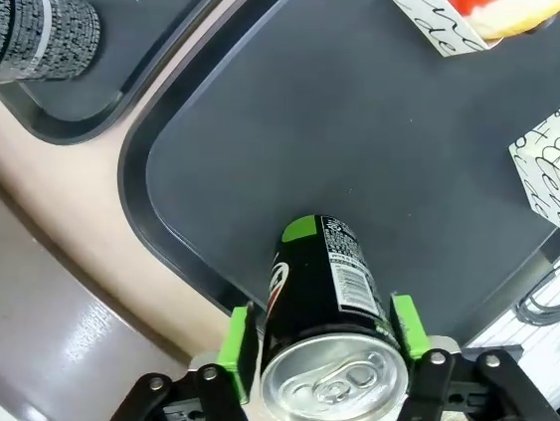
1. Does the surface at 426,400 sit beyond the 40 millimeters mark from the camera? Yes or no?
yes
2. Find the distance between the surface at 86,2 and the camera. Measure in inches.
6.7 inches
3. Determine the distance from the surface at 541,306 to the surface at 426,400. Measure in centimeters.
45.7 centimeters
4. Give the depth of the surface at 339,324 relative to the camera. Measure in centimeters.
10.9 centimeters
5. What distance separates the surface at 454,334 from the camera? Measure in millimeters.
238 millimeters
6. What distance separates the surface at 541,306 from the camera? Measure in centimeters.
39.0 centimeters
